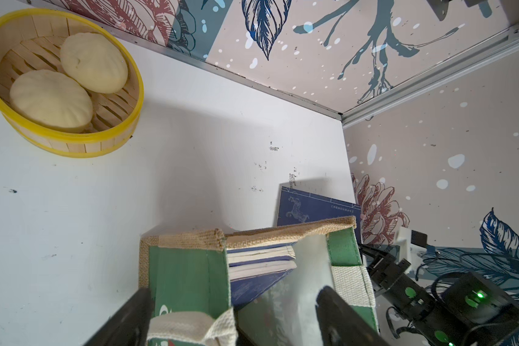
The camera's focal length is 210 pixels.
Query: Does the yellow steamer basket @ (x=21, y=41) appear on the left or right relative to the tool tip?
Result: left
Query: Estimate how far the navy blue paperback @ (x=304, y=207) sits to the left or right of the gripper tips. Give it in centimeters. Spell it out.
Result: right by eighteen centimetres
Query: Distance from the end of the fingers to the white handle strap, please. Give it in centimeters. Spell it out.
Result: six centimetres
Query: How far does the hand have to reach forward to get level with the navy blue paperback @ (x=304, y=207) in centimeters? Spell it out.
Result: thirty-six centimetres
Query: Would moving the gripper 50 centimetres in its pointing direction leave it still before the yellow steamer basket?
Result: no
